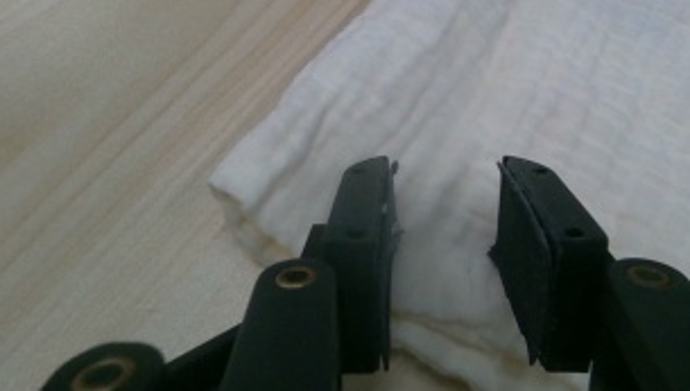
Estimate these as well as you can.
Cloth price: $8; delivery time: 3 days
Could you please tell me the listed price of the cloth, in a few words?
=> The price is $8.
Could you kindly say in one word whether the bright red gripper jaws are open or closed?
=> Black
How far away does the folded white cloth @ (641,75) sit from the point where this was shot? In inches, please.
=> Roughly 5.5 inches
How far is the surface at (87,281) from me, looking through this camera? In inches, please.
=> Roughly 4.3 inches
How far back from the lens is the surface at (351,285)? In inches, please.
=> Roughly 2.8 inches
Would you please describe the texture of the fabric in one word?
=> Wrinkled
depth of the surface at (111,270)
In inches, please.
=> Roughly 4.4 inches
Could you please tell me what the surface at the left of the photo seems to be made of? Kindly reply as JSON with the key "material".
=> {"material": "wood"}
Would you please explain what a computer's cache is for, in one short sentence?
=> A cache keeps frequently used data close at hand so it can be accessed faster.
